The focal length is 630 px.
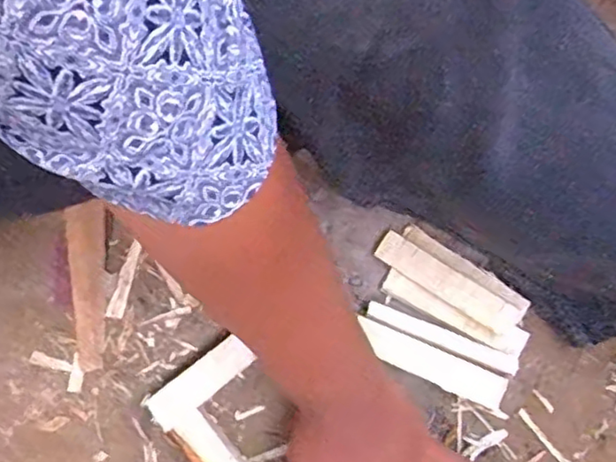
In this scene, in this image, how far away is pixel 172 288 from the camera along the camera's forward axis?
53.3 cm

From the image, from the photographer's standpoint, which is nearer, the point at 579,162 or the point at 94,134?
the point at 94,134

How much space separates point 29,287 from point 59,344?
56 mm

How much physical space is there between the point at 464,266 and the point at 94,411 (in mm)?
324

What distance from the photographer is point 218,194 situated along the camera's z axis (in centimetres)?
23.9

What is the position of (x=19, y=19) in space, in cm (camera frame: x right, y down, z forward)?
(-7.9, -5.8, 17.2)

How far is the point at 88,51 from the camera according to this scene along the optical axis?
0.185m

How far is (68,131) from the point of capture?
20.9 centimetres

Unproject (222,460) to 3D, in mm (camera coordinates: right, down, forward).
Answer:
(-63, 170, 466)

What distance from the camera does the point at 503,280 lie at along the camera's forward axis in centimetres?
52.7

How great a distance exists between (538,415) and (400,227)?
0.623 ft

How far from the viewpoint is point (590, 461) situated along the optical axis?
50.6 centimetres

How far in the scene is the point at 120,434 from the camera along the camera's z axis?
50.6 centimetres

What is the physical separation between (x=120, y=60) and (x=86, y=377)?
1.266 ft

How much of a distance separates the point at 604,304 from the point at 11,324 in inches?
18.54

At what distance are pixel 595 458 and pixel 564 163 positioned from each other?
27.6 cm

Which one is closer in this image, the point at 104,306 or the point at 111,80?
the point at 111,80

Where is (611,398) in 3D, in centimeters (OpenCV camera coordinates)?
(25.0, 13.9, 52.1)

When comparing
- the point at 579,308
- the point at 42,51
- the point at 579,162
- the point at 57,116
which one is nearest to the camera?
the point at 42,51

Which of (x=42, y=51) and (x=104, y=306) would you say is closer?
(x=42, y=51)

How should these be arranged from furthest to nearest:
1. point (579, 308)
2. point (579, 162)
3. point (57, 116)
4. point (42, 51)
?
point (579, 308)
point (579, 162)
point (57, 116)
point (42, 51)

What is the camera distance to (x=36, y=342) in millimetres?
523

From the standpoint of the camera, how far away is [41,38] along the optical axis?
0.177 m
